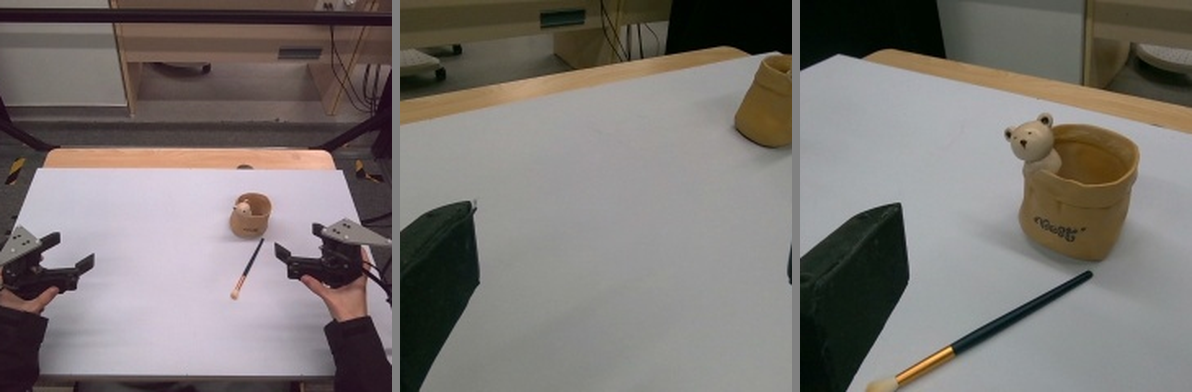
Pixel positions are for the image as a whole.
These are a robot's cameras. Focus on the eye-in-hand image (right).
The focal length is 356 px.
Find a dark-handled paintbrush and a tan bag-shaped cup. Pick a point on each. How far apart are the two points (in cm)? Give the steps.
Dark-handled paintbrush: pixel (985, 335), depth: about 22.4 cm
Tan bag-shaped cup: pixel (1078, 190), depth: about 21.8 cm
Difference in the image plane: about 10.9 cm
Depth difference = 22.4 - 21.8 = 0.6 cm
Straight-line distance = sqrt(difference in the image plane^2 + depth difference^2) = sqrt(10.9^2 + 0.6^2) = 10.9 cm
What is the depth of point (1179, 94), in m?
1.670
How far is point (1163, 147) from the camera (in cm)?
36.7
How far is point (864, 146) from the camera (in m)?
0.399
